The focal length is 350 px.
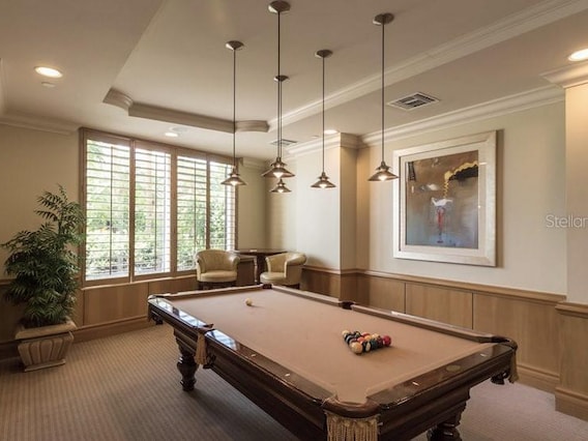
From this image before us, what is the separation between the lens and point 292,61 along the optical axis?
3.05 metres

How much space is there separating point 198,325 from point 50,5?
2.07 metres

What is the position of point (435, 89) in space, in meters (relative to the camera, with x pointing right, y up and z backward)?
(1.32, 1.23, -3.32)

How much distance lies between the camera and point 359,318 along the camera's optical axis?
2551 mm

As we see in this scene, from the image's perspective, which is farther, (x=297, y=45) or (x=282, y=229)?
(x=282, y=229)

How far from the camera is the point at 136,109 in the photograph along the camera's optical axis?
4.12m

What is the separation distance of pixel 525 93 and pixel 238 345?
11.5 ft

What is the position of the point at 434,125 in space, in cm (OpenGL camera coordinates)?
(169, 114, -428)

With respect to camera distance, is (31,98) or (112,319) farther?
(112,319)

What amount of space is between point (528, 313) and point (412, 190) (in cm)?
182

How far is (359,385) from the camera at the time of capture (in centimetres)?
146

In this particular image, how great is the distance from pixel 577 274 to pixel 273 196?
4835 mm

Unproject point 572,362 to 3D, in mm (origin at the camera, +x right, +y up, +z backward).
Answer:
(2274, -1161, -2899)

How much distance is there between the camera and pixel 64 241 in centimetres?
375

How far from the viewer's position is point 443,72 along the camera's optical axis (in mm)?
2969

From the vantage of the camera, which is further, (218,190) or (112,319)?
(218,190)

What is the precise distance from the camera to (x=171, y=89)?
3676 mm

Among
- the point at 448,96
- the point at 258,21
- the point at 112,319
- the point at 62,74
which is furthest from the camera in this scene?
the point at 112,319

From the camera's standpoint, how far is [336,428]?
3.94 ft

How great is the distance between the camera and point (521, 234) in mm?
3556

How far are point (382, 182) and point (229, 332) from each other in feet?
11.1

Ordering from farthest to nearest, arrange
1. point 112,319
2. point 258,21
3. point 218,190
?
point 218,190 > point 112,319 > point 258,21

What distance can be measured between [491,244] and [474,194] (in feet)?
1.89
